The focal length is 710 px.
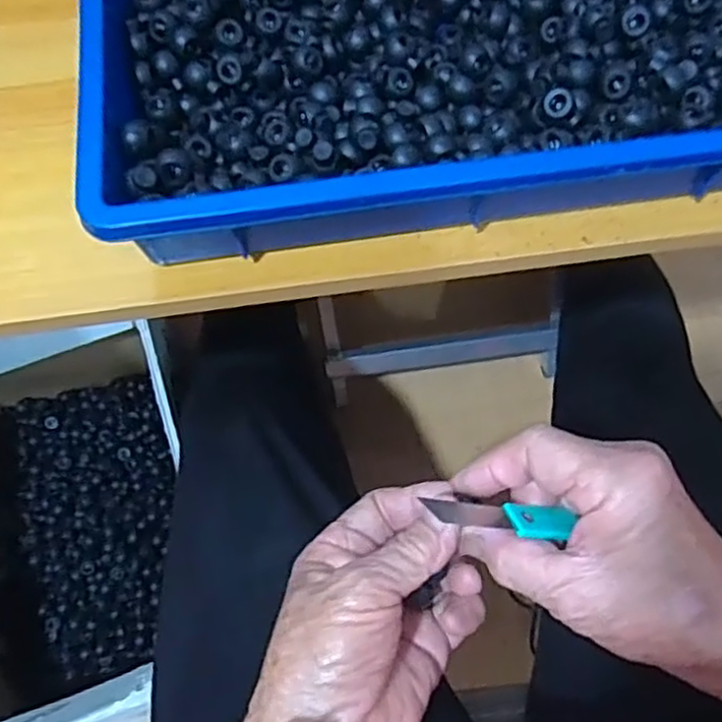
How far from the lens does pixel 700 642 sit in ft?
0.84

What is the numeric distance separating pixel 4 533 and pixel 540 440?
2.260ft

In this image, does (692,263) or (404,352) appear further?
(692,263)

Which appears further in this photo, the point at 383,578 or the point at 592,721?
the point at 592,721

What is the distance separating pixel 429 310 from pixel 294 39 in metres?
0.54

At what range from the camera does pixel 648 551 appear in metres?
0.26

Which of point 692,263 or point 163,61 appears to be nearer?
point 163,61

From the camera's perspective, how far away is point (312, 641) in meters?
0.28

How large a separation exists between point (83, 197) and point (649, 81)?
280 millimetres

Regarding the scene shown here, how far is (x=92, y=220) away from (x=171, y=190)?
4.1cm

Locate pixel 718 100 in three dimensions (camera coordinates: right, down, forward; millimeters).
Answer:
(187, -136, 361)

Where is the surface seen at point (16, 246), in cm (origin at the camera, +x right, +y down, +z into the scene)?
(-18.3, -6.1, 40.1)

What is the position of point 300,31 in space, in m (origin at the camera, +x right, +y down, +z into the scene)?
(-0.032, -0.185, 0.411)

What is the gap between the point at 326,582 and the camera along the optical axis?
0.970 feet

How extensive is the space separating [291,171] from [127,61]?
4.63 inches

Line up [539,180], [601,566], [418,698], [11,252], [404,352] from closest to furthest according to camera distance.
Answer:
1. [601,566]
2. [418,698]
3. [539,180]
4. [11,252]
5. [404,352]

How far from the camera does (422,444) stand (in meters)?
0.86

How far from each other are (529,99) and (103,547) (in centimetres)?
63.7

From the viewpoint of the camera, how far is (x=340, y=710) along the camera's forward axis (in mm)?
273

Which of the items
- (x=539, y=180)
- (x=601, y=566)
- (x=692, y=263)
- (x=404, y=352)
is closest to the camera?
(x=601, y=566)

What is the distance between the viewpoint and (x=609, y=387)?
56.9 cm

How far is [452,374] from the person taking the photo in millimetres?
917

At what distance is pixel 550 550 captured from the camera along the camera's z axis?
11.43 inches
